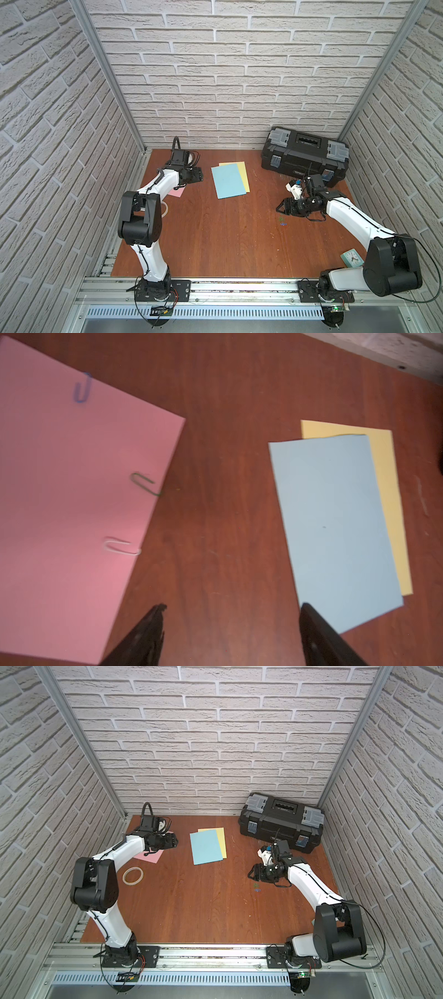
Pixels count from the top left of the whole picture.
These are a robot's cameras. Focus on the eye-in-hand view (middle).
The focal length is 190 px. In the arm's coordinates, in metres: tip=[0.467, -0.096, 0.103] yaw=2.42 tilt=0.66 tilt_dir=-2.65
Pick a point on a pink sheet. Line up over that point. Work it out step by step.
Pink sheet: pixel (57, 506)
Spot straight below the gripper: (208, 574)
Gap right in the image ≈ -0.129 m
Gap up in the image ≈ 0.059 m
Image right, in the arm's axes = (cos(yaw), sin(yaw)) = (cos(2.42), sin(2.42)) = (-0.751, 0.661)
Image up, in the arm's axes = (-sin(yaw), cos(yaw)) = (-0.661, -0.751)
Move = gap right × image right + gap up × image up = -0.129 × (-0.751, 0.661) + 0.059 × (-0.661, -0.751) = (0.058, -0.130) m
Target = tip + move = (0.467, -0.096) + (0.058, -0.130) = (0.525, -0.226) m
Distance to move = √(0.058² + (-0.130)²) = 0.142 m
Lined up already (within 0.02 m)? 0.142 ≥ 0.02, so no
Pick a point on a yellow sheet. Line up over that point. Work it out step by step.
Yellow sheet: pixel (391, 494)
Spot straight below the gripper: (208, 574)
Gap right in the image ≈ 0.248 m
Gap up in the image ≈ 0.085 m
Image right, in the arm's axes = (cos(yaw), sin(yaw)) = (cos(2.42), sin(2.42)) = (-0.751, 0.661)
Image up, in the arm's axes = (-sin(yaw), cos(yaw)) = (-0.661, -0.751)
Move = gap right × image right + gap up × image up = 0.248 × (-0.751, 0.661) + 0.085 × (-0.661, -0.751) = (-0.242, 0.100) m
Target = tip + move = (0.467, -0.096) + (-0.242, 0.100) = (0.225, 0.004) m
Distance to move = √((-0.242)² + 0.100²) = 0.262 m
Lined up already (within 0.02 m)? 0.262 ≥ 0.02, so no
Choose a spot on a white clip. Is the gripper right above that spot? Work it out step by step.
White clip: pixel (121, 548)
Spot straight below the gripper: (208, 574)
Gap right in the image ≈ -0.078 m
Gap up in the image ≈ 0.025 m
Image right, in the arm's axes = (cos(yaw), sin(yaw)) = (cos(2.42), sin(2.42)) = (-0.751, 0.661)
Image up, in the arm's axes = (-sin(yaw), cos(yaw)) = (-0.661, -0.751)
Move = gap right × image right + gap up × image up = -0.078 × (-0.751, 0.661) + 0.025 × (-0.661, -0.751) = (0.042, -0.070) m
Target = tip + move = (0.467, -0.096) + (0.042, -0.070) = (0.509, -0.166) m
Distance to move = √(0.042² + (-0.070)²) = 0.082 m
Lined up (within 0.02 m)? 0.082 ≥ 0.02, so no
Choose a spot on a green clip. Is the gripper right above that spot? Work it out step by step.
Green clip: pixel (145, 484)
Spot straight below the gripper: (208, 574)
Gap right in the image ≈ -0.062 m
Gap up in the image ≈ 0.079 m
Image right, in the arm's axes = (cos(yaw), sin(yaw)) = (cos(2.42), sin(2.42)) = (-0.751, 0.661)
Image up, in the arm's axes = (-sin(yaw), cos(yaw)) = (-0.661, -0.751)
Move = gap right × image right + gap up × image up = -0.062 × (-0.751, 0.661) + 0.079 × (-0.661, -0.751) = (-0.006, -0.100) m
Target = tip + move = (0.467, -0.096) + (-0.006, -0.100) = (0.461, -0.196) m
Distance to move = √((-0.006)² + (-0.100)²) = 0.100 m
Lined up (within 0.02 m)? 0.100 ≥ 0.02, so no
